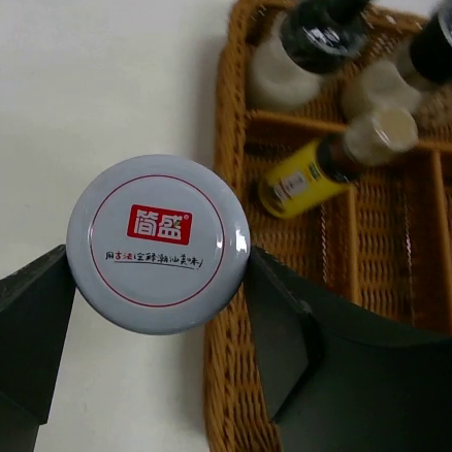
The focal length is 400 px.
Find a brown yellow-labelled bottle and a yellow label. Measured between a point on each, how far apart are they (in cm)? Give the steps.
Brown yellow-labelled bottle: at (320, 170), depth: about 26.0 cm
Yellow label: at (295, 186), depth: about 28.9 cm
Offset across the image: about 1.1 cm
Depth offset = 28.9 - 26.0 = 2.9 cm
Straight-line distance = sqrt(offset across the image^2 + depth offset^2) = sqrt(1.1^2 + 2.9^2) = 3.1 cm
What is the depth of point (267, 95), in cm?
33.7
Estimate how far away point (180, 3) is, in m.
0.404
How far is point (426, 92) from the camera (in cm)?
32.0
